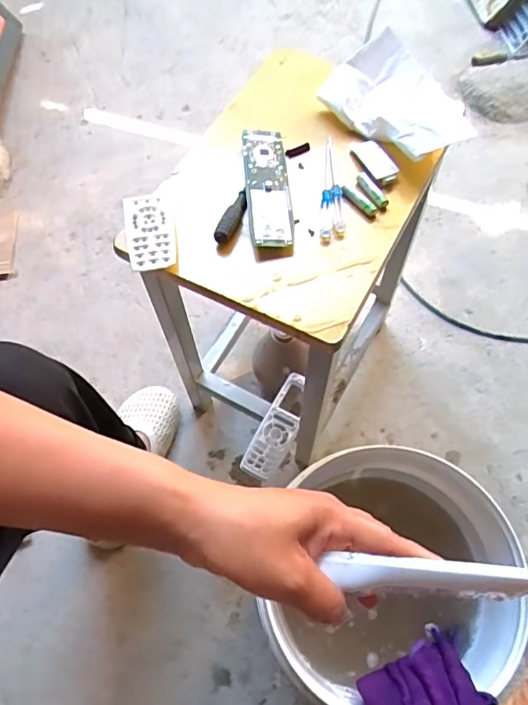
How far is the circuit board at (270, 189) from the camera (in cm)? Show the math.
Edge pixels: (261, 130), (273, 248)
Real size ~ 11.5 cm
Size in pixels = sqrt((273 - 261)**2 + (248 - 130)**2) = 119 px
Focal length ~ 510 px
Depth = focal length * real size / size in pixels = 510 * 11.5 / 119 = 49.3 cm
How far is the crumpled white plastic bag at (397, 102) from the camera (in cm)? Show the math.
Edge pixels: (369, 41), (464, 141)
Real size ~ 14.1 cm
Size in pixels = sqrt((464 - 369)**2 + (141 - 41)**2) = 138 px
Depth = focal length * real size / size in pixels = 510 * 14.1 / 138 = 52.1 cm
